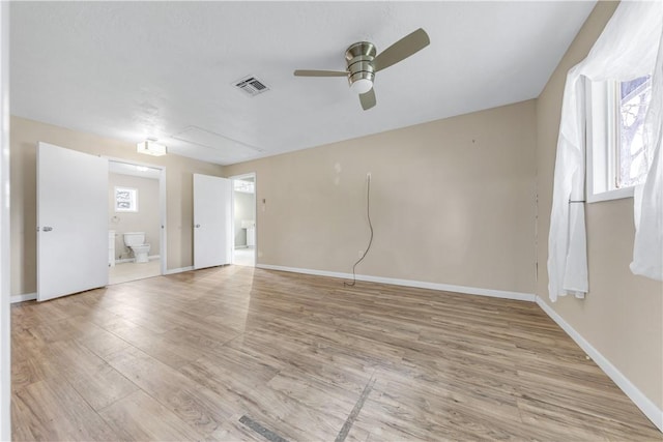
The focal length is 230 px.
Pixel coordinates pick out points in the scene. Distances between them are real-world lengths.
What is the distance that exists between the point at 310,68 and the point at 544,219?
285 cm

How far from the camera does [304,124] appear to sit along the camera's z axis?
3.32 m

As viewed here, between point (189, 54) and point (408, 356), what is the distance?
9.51 feet

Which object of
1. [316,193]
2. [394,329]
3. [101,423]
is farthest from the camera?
[316,193]

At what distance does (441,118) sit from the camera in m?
3.18

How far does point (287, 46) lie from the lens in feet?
6.00

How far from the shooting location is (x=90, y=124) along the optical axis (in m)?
3.14

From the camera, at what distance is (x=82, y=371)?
1.50 m

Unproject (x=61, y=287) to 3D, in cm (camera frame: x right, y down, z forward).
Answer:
(-345, 85, 296)

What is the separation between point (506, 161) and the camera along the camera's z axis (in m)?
2.84

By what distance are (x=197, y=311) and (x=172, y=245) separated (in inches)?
103

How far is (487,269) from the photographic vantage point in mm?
2936

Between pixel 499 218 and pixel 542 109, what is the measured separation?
1.26 meters

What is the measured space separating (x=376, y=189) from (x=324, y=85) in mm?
1752

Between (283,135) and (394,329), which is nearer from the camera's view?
(394,329)

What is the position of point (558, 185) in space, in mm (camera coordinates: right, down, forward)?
(1750, -271, 1784)

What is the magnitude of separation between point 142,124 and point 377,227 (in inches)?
143

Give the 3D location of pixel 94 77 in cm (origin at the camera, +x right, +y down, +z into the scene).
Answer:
(-219, -133, 214)

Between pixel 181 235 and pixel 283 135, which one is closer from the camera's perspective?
pixel 283 135

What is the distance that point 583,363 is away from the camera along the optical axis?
5.10ft

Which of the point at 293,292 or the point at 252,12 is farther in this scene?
the point at 293,292

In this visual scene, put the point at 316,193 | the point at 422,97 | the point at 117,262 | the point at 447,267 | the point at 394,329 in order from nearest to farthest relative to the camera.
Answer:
the point at 394,329 → the point at 422,97 → the point at 447,267 → the point at 316,193 → the point at 117,262

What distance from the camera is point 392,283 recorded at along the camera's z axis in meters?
3.53
